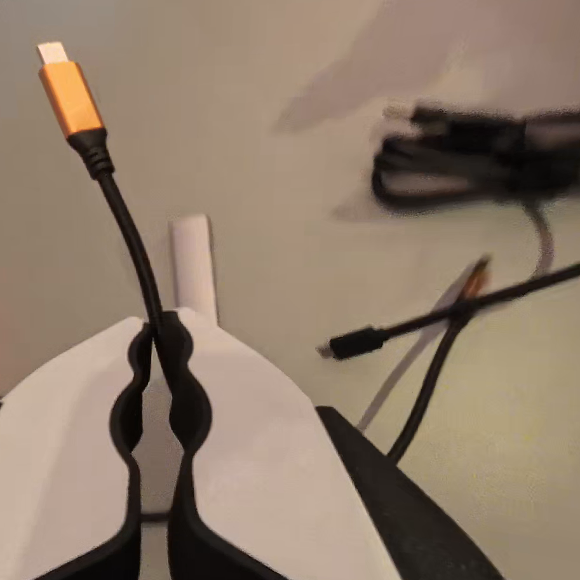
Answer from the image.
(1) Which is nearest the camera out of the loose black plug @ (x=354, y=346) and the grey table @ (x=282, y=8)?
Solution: The loose black plug.
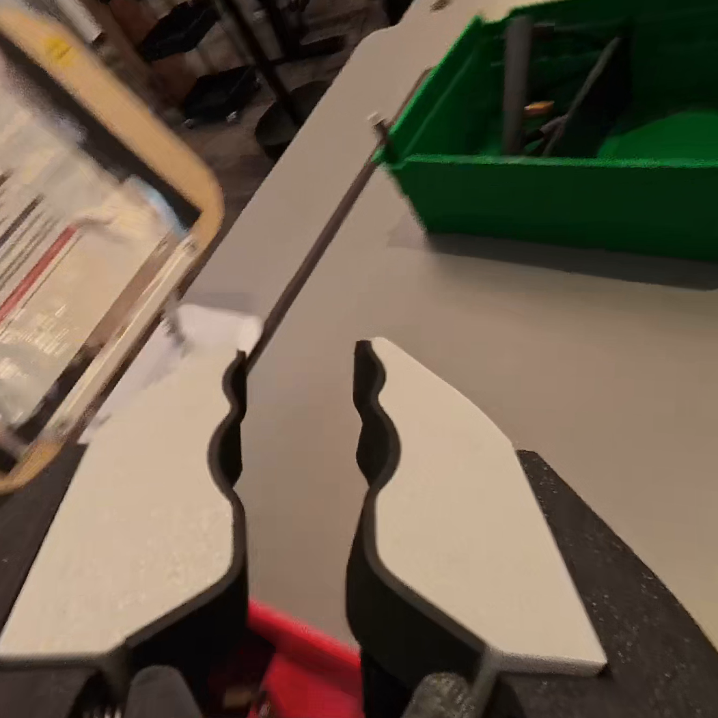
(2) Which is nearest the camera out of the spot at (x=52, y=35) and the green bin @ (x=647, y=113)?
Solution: The spot at (x=52, y=35).
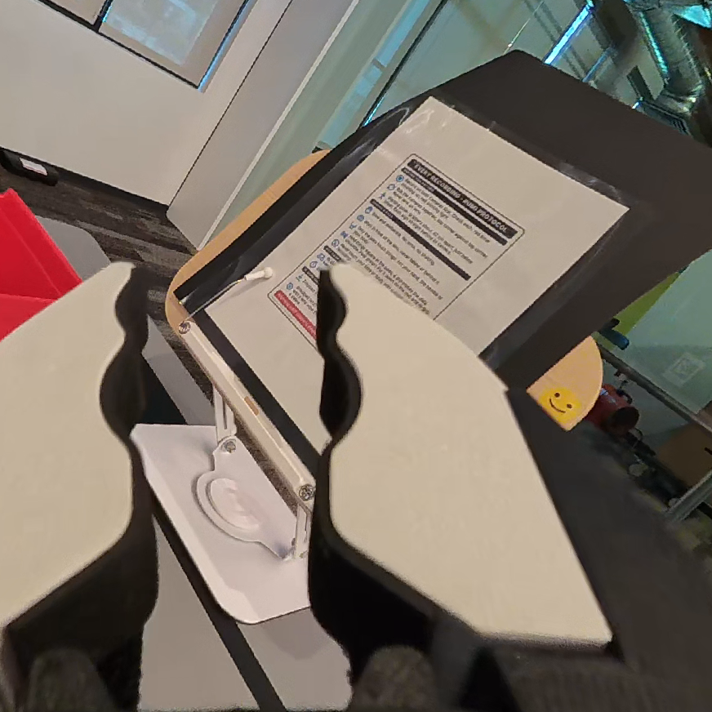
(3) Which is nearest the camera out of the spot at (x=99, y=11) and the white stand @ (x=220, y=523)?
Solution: The white stand @ (x=220, y=523).
